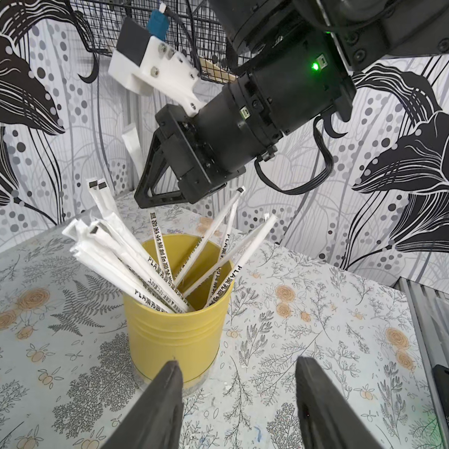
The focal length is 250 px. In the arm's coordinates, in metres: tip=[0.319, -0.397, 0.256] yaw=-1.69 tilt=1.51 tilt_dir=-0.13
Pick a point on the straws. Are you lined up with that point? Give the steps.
Straws: pixel (125, 252)
Spot straight below the gripper: below the picture
Gap right in the picture ≈ -0.088 m
Gap up in the picture ≈ 0.123 m
Picture right, in the arm's axes = (cos(yaw), sin(yaw)) = (cos(-1.69), sin(-1.69)) = (-0.119, -0.993)
Picture up, in the arm's axes = (-sin(yaw), cos(yaw)) = (0.993, -0.119)
Move = gap right × picture right + gap up × picture up = -0.088 × (-0.119, -0.993) + 0.123 × (0.993, -0.119) = (0.133, 0.073) m
Goal = tip + move = (0.319, -0.397) + (0.133, 0.073) = (0.452, -0.324) m
Length of the move = √(0.133² + 0.073²) = 0.152 m
Lined up (within 0.02 m)? 0.152 ≥ 0.02, so no
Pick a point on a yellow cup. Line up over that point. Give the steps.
Yellow cup: pixel (176, 334)
Spot straight below the gripper: below the picture
Gap right in the picture ≈ -0.034 m
Gap up in the picture ≈ 0.096 m
Picture right, in the arm's axes = (cos(yaw), sin(yaw)) = (cos(-1.69), sin(-1.69)) = (-0.119, -0.993)
Picture up, in the arm's axes = (-sin(yaw), cos(yaw)) = (0.993, -0.119)
Move = gap right × picture right + gap up × picture up = -0.034 × (-0.119, -0.993) + 0.096 × (0.993, -0.119) = (0.099, 0.022) m
Goal = tip + move = (0.319, -0.397) + (0.099, 0.022) = (0.418, -0.375) m
Length of the move = √(0.099² + 0.022²) = 0.101 m
Already lined up (within 0.02 m)? 0.101 ≥ 0.02, so no
